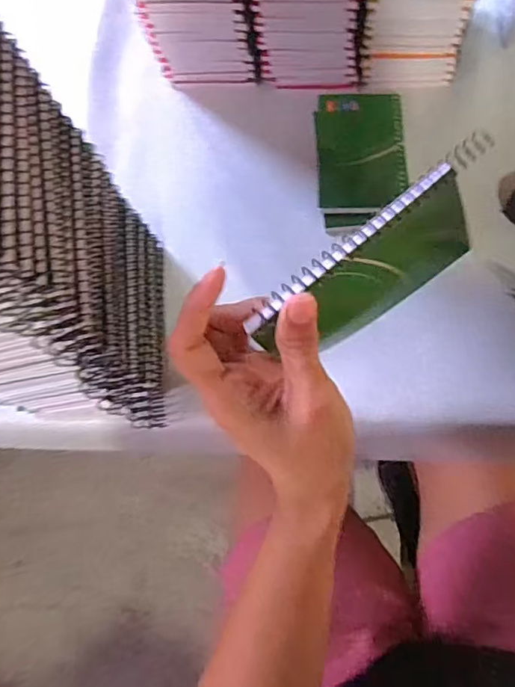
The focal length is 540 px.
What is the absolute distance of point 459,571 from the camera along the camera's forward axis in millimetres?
497

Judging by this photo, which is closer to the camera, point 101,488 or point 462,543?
point 462,543

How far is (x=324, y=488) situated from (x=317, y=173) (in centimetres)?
28.1

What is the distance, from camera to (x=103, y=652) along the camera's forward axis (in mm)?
1155

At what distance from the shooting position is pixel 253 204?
464 millimetres

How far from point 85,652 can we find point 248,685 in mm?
943

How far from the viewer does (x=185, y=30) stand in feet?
1.443

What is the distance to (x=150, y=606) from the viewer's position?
1.161 meters

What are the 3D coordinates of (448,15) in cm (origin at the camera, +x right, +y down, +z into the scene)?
(16.3, -28.3, 39.7)

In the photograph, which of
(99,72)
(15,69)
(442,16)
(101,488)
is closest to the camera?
(15,69)

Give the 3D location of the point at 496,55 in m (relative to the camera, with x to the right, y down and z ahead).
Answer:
(0.240, -0.290, 0.466)

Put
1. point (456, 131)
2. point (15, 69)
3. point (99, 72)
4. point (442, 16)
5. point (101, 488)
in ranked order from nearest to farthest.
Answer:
point (15, 69), point (442, 16), point (456, 131), point (99, 72), point (101, 488)

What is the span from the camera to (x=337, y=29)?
16.53 inches

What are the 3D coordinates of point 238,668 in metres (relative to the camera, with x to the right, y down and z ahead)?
(-0.006, 0.164, 0.335)

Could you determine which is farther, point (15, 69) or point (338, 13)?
point (338, 13)

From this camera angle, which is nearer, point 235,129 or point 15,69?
point 15,69

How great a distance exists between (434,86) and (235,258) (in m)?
0.268

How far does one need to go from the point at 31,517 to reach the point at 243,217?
0.903 meters

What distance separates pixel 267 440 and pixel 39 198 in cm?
15.3

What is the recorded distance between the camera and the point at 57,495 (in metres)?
1.169

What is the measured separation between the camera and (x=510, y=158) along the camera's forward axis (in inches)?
17.53

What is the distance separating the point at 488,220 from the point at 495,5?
0.261m

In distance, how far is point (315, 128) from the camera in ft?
1.544
